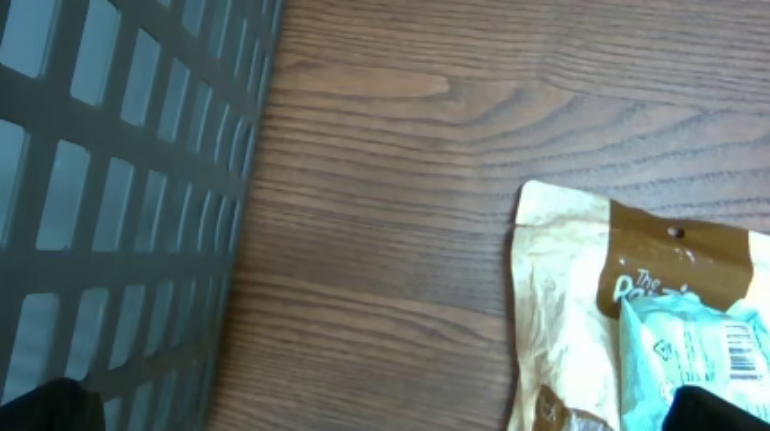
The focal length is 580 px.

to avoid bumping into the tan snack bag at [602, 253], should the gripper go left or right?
left
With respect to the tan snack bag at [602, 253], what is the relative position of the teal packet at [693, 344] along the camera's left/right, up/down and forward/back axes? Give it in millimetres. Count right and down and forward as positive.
[29, 37, -27]
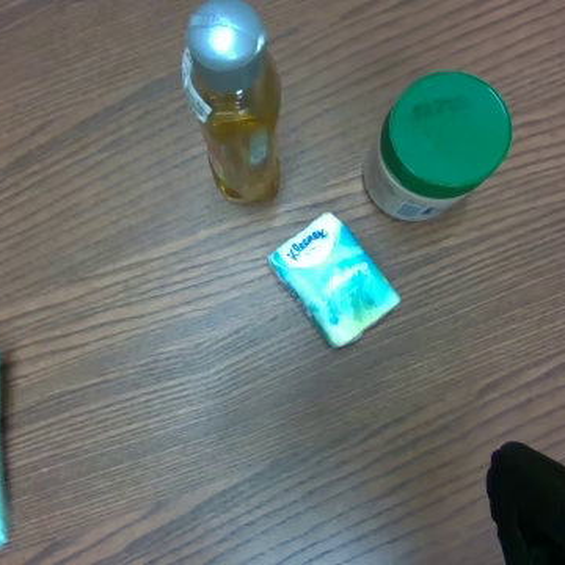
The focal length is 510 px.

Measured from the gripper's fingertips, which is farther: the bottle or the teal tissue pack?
teal tissue pack
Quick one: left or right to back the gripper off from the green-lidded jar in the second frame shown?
left
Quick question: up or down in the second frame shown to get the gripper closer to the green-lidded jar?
up
